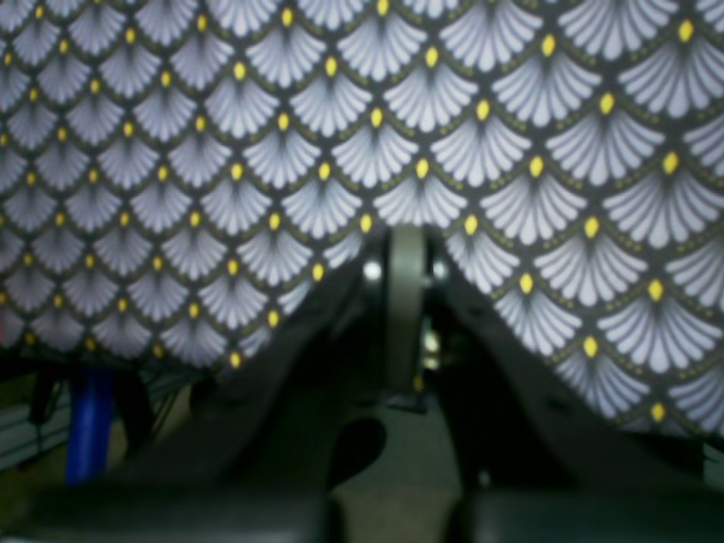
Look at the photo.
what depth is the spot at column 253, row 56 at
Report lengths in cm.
16.7 centimetres
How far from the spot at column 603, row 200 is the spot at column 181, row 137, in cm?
16.7 centimetres
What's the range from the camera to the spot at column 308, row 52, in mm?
159 millimetres
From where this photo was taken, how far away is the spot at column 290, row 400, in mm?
69 millimetres
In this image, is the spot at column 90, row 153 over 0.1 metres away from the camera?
yes
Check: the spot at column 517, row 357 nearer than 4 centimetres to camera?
no
